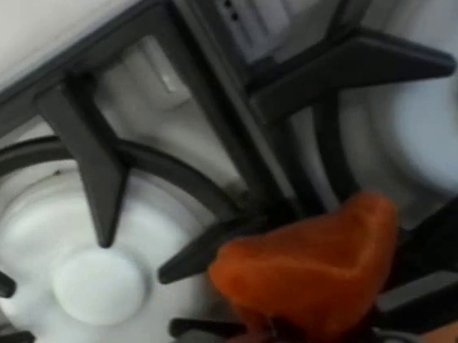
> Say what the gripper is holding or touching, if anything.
The gripper appears to be holding or touching an orange object.
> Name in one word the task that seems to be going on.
Moving
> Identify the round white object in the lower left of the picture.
It is a stove burner.
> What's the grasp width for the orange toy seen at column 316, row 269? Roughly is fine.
0.04 m.
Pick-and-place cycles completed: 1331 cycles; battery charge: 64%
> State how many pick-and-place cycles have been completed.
1331 cycles have been completed.
